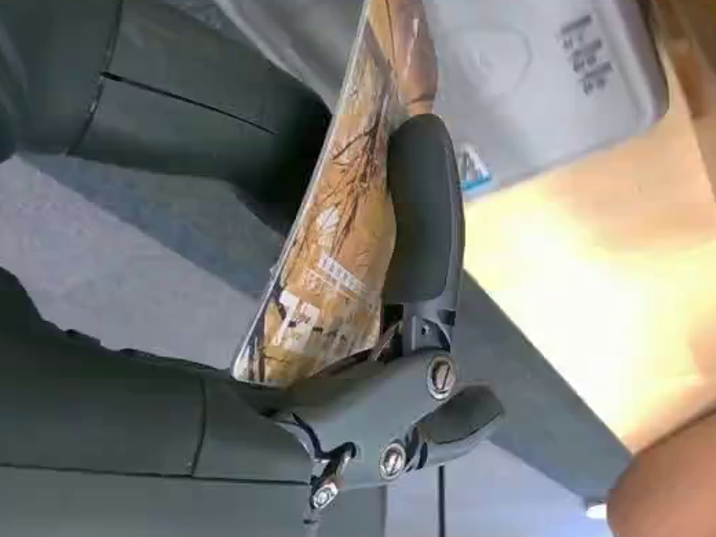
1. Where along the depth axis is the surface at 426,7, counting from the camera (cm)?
13.8 cm.
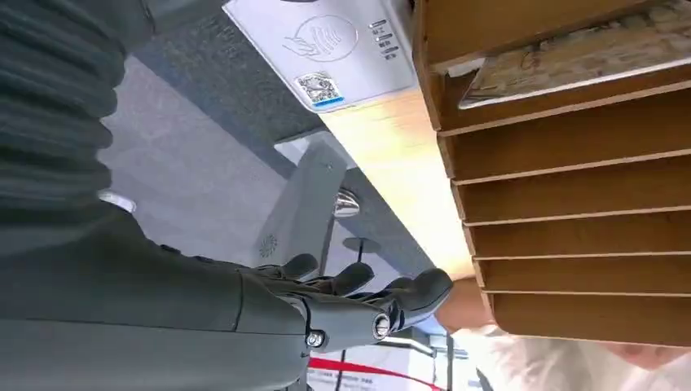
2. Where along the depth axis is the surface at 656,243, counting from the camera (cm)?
16.0 cm.
